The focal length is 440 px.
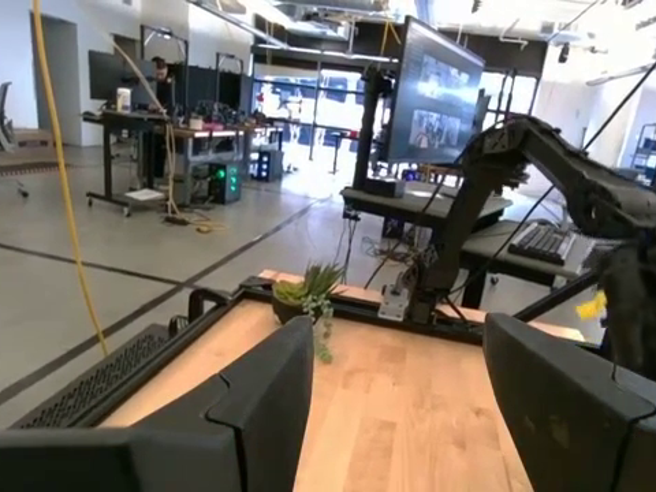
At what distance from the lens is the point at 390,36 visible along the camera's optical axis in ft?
17.444

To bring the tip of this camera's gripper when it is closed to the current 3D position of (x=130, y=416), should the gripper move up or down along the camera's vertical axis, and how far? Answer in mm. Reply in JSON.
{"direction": "down", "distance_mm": 189}

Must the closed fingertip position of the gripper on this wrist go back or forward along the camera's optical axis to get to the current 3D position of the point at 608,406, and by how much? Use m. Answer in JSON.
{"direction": "back", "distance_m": 0.050}

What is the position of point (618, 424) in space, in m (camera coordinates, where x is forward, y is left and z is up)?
(0.056, -0.039, -0.024)

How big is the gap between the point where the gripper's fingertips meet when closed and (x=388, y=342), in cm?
72.3

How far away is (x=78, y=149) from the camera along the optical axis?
19.210 ft

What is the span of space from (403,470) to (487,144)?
1.491 ft

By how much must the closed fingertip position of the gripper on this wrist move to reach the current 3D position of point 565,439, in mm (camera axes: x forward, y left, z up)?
(-39, -22, -11)

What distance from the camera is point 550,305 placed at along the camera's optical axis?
78.5 centimetres

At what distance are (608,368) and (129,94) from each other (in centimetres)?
448.8

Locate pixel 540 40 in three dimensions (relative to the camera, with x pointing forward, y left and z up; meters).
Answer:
(4.976, -2.463, 2.384)

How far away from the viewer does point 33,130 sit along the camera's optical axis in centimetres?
545.7

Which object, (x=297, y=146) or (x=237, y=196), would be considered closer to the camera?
(x=237, y=196)

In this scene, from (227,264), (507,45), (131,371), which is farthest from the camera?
(507,45)

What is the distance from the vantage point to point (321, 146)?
5639 mm

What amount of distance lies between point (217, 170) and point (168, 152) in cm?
71.0

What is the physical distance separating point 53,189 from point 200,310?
4.774 metres

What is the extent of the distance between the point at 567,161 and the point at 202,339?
1.978ft

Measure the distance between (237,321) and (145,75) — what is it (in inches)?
158.91

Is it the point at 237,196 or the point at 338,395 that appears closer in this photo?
the point at 338,395

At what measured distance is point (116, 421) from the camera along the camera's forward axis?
0.542 metres

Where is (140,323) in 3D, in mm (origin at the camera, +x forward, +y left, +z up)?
(2431, 1005, -415)

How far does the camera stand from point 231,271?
3.302m

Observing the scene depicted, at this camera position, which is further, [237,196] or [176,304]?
[237,196]

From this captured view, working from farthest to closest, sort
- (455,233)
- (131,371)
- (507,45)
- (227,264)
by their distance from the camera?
1. (507,45)
2. (227,264)
3. (455,233)
4. (131,371)

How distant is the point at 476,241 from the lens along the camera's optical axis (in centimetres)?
135.4

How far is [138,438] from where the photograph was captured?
0.039 metres
